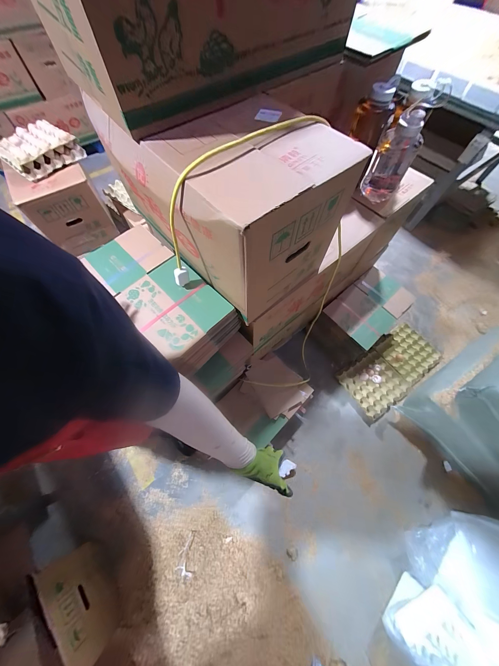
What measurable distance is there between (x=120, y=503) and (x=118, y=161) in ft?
4.278

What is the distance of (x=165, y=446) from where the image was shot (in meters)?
1.135

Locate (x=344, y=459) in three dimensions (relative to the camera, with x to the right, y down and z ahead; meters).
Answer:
(0.467, 0.621, 1.101)

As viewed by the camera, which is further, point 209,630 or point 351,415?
point 351,415

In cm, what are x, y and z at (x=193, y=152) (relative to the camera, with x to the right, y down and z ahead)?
(-10.2, -33.0, 41.2)

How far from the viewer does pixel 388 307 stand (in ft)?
3.660

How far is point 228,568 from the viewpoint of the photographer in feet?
2.898

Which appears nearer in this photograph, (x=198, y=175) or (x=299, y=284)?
(x=198, y=175)

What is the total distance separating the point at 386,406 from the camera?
118.0cm

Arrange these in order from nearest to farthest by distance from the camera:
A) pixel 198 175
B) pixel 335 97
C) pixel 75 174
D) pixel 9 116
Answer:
pixel 198 175
pixel 335 97
pixel 75 174
pixel 9 116

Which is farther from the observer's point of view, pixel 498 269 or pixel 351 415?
pixel 498 269

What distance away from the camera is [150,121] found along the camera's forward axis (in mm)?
400

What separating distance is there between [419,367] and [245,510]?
1183 mm

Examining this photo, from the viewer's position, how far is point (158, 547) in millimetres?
937

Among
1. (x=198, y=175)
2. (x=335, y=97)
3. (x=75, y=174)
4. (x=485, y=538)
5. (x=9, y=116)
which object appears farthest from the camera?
(x=9, y=116)

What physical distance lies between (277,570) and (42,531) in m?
1.016

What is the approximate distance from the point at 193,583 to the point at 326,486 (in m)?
0.639

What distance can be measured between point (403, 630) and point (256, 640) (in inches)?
18.75

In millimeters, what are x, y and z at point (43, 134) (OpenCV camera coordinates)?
(-886, -854, 967)

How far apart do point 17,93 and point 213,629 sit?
3026mm

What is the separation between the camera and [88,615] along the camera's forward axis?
2.449 ft

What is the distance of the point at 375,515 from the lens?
0.978 m

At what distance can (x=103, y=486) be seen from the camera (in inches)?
41.68
